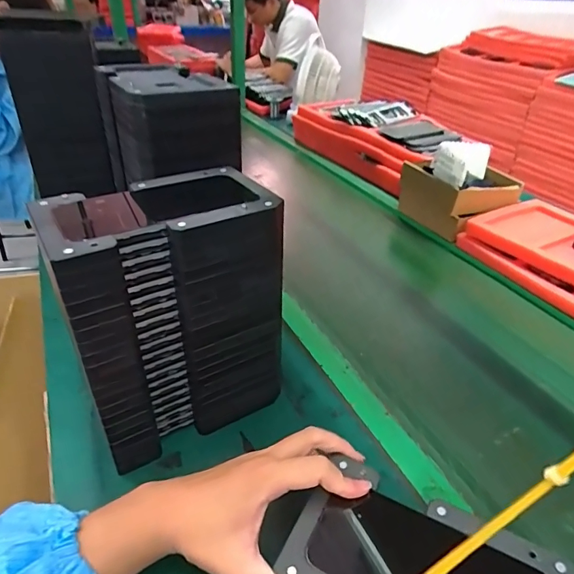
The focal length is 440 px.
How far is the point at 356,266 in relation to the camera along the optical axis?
1.118 metres

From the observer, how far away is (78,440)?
48.4 cm

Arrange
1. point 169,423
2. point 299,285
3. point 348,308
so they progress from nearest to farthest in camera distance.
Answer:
point 169,423 < point 348,308 < point 299,285

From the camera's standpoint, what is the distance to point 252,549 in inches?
12.19

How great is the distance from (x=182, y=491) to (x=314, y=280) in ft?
2.904

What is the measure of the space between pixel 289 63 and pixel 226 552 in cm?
236.1

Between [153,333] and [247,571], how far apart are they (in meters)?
0.197

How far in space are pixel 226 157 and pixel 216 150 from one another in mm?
16

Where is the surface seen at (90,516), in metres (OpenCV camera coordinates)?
(-0.151, 0.176, 0.335)

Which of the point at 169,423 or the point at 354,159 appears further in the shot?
the point at 354,159

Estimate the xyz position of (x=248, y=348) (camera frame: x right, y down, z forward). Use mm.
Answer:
(-38, 60, 431)

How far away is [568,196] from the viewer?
1.810 m

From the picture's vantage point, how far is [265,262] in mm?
389

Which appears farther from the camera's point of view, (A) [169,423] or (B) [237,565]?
(A) [169,423]

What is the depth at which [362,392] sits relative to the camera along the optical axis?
520mm

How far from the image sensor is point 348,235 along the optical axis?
1.173 meters

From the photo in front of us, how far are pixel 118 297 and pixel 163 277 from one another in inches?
1.72

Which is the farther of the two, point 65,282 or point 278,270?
point 278,270

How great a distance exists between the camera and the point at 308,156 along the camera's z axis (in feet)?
4.237

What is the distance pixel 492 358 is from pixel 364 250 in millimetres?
553

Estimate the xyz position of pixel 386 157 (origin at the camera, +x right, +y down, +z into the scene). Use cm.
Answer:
(25.1, -32.7, 110.7)

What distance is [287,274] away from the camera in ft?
4.087

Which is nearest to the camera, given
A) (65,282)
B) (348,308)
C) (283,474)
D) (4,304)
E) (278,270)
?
(65,282)
